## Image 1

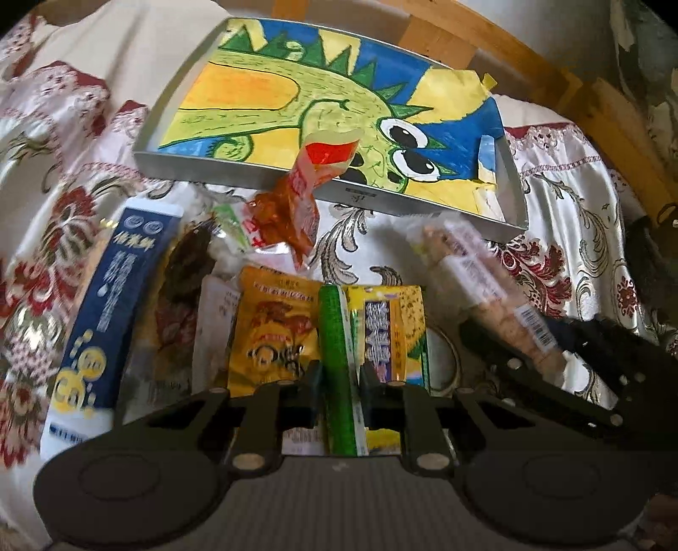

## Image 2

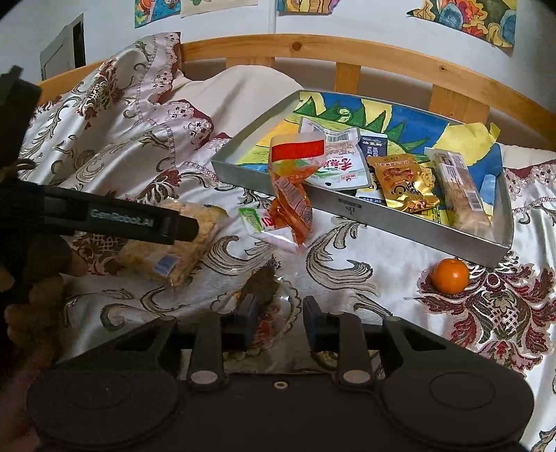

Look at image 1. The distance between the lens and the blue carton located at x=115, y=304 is 14.0 cm.
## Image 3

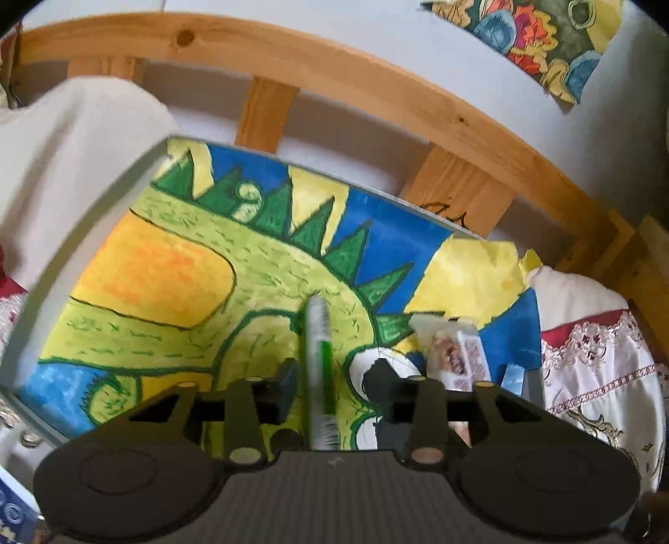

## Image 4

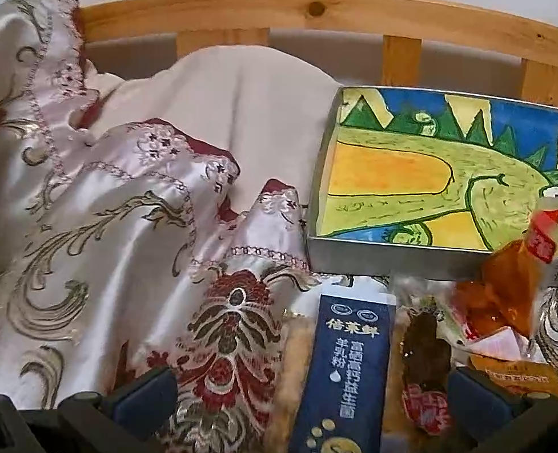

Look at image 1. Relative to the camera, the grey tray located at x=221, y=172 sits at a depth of 21.5 cm.
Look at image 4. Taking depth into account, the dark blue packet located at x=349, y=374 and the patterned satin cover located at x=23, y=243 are 22.6 cm apart.
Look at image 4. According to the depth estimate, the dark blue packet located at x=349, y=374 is 18.9 cm from the camera.
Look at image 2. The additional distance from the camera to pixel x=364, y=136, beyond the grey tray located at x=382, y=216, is 11.8 cm.
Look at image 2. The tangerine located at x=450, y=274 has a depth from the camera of 17.7 cm.
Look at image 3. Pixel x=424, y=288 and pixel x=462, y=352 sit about 7.5 cm from each other.
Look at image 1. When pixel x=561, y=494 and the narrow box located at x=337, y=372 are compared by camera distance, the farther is the narrow box located at x=337, y=372.
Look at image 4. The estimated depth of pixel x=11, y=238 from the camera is 28.5 cm.
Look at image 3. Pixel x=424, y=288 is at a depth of 25.2 cm.
